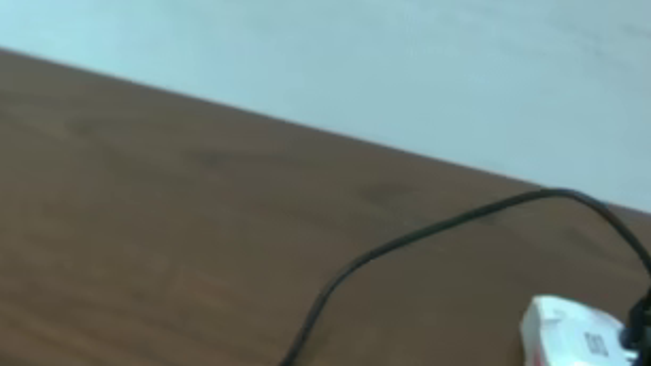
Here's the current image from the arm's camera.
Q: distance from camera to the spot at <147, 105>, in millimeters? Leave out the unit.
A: 602
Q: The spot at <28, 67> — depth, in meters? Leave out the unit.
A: 0.614
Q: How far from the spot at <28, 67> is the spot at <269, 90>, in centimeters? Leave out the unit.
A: 22.5
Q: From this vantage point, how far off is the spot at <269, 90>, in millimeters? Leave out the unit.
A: 618
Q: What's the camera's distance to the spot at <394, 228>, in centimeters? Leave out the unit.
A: 51.8
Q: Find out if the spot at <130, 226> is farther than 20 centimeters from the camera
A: yes
